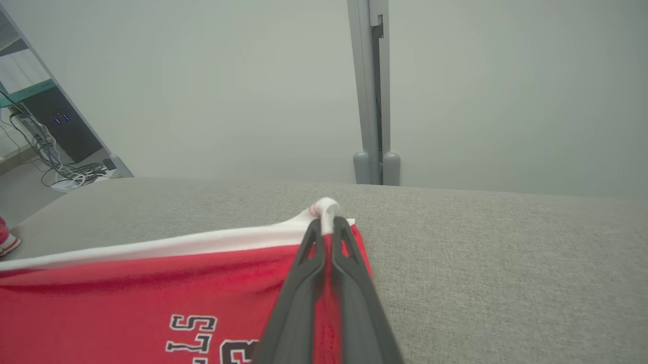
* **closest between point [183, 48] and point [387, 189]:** point [387, 189]
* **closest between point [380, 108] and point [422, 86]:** point [422, 86]
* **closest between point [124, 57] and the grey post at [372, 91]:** the grey post at [372, 91]
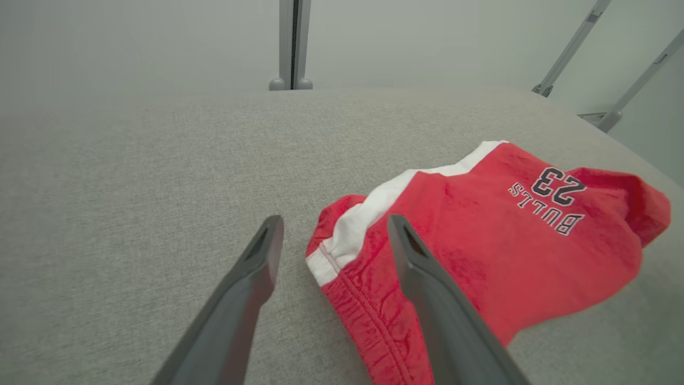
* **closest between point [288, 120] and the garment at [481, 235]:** the garment at [481, 235]
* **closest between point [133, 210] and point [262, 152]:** point [133, 210]
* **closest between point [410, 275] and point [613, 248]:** point [410, 275]
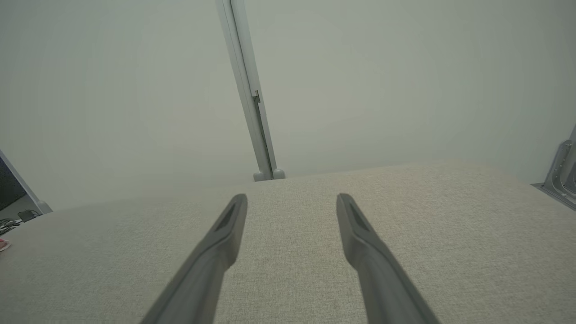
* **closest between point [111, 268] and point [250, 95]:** point [111, 268]
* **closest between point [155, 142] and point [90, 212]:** point [90, 212]
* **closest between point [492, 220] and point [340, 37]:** point [492, 220]
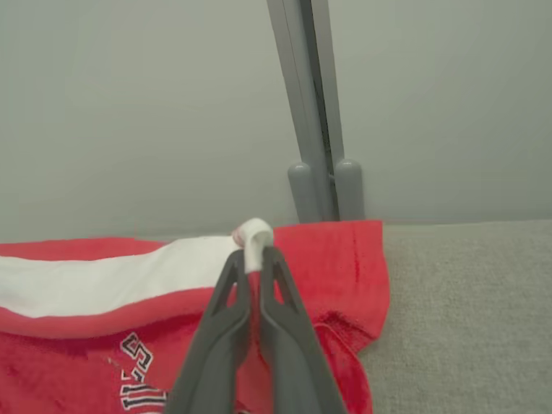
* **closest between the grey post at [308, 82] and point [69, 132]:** the grey post at [308, 82]
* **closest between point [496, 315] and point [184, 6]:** point [496, 315]
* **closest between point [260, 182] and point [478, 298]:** point [478, 298]
